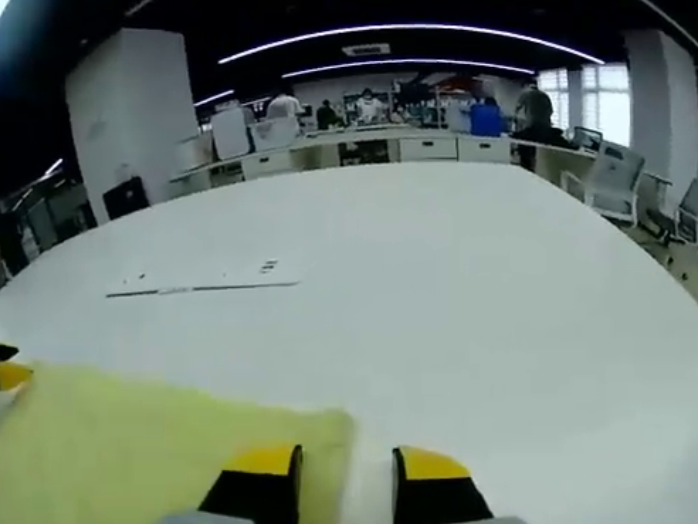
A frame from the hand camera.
Of pixel (x=426, y=470) and pixel (x=270, y=239), the shallower in depth is pixel (x=426, y=470).
Of pixel (x=436, y=77) and pixel (x=88, y=225), the shallower in depth is pixel (x=88, y=225).
The estimated distance from pixel (x=304, y=85) to pixel (x=436, y=77) is 264.0 cm.
The picture puts pixel (x=304, y=85) at a depth of 540.0 cm.
From the look of it, pixel (x=463, y=391) is 14.2 cm from the camera.
The camera is separated from pixel (x=92, y=262) by 49.9 cm.
In the real scene, pixel (x=463, y=391) and pixel (x=92, y=262) are separated by 74.1 cm, point to point.
